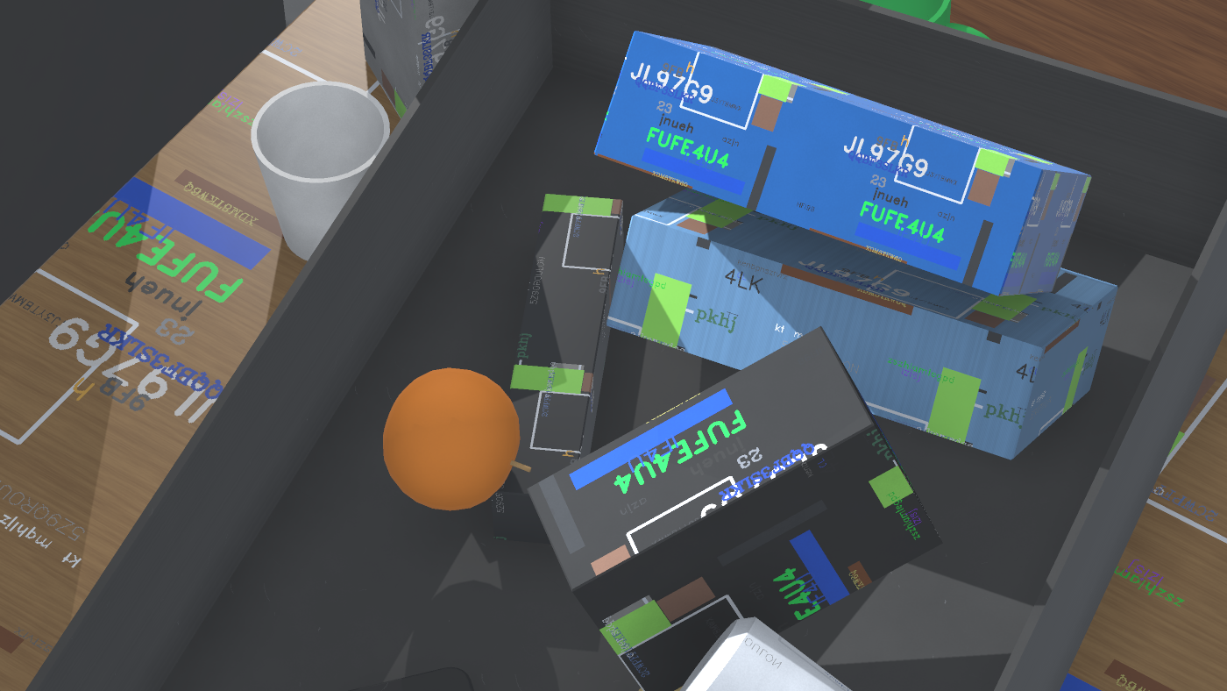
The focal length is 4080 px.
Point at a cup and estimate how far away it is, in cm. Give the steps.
Location: (315, 154)
Edge pixels: (272, 203), (350, 84)
Apparent span = √((350 − 272)² + (203 − 84)²) = 142 px
Real span ≈ 7.5 cm
Depth = focal length × real span / apparent span = 4080 × 7.5 / 142 = 215.5 cm
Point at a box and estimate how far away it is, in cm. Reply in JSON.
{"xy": [842, 166], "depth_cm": 187.0}
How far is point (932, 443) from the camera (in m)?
2.050
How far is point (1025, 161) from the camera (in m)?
1.878
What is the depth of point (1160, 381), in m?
1.949
